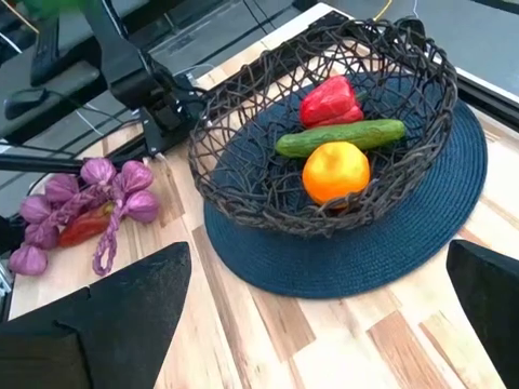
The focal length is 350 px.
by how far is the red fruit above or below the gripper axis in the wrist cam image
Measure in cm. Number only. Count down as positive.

-1.0

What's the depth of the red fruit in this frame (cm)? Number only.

45.3

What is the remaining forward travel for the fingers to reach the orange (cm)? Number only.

26.6

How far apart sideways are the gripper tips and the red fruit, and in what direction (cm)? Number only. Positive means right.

3.9

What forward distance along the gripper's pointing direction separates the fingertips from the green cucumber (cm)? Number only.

33.6

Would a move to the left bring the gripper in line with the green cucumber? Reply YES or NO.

NO.

